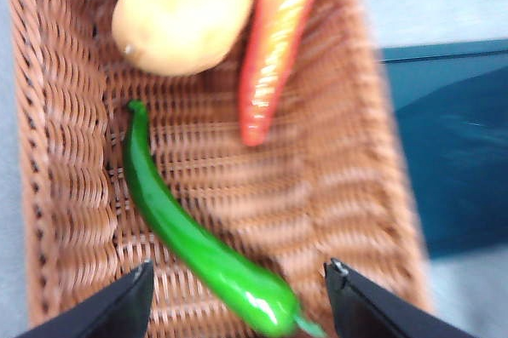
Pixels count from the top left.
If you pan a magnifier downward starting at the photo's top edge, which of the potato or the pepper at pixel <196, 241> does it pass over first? the potato
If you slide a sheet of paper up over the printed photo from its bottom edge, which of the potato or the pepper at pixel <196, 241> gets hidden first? the pepper
